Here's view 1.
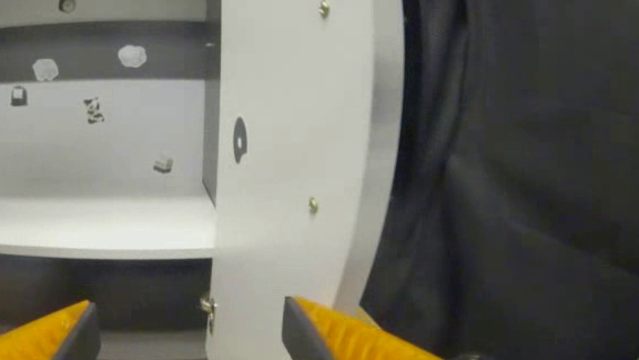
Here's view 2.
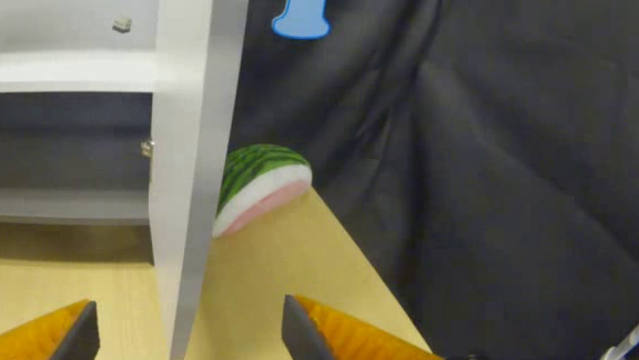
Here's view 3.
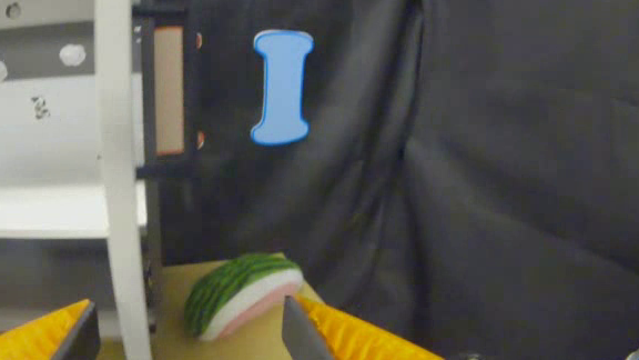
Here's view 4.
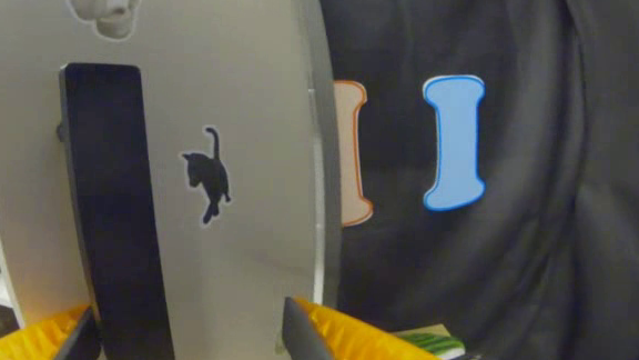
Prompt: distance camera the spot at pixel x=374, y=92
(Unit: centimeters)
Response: 65

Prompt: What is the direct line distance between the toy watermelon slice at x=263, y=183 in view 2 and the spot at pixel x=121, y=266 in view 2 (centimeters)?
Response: 31

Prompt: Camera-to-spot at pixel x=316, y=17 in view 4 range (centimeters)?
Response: 27

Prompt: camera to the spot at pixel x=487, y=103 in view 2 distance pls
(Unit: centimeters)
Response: 82

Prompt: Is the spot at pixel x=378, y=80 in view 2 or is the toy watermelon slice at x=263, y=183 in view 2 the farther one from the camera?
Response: spot at pixel x=378, y=80 in view 2

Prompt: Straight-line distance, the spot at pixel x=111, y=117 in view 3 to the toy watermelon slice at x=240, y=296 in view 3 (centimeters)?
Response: 58

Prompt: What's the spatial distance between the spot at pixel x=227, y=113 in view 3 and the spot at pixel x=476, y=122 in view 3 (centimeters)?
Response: 60

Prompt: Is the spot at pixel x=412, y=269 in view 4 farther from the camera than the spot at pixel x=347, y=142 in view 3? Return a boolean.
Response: false

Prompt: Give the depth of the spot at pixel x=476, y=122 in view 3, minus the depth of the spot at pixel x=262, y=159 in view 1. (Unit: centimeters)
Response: 57

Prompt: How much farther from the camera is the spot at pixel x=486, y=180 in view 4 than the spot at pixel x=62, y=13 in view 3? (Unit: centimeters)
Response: 24

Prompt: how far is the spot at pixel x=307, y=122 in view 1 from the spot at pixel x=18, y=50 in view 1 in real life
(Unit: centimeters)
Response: 59

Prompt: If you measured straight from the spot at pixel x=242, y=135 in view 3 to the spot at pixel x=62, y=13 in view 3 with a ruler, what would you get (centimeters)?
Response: 49

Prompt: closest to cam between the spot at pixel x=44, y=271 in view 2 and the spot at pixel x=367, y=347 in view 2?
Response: spot at pixel x=367, y=347 in view 2

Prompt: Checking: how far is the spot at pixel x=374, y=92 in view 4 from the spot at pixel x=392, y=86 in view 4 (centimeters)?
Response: 4

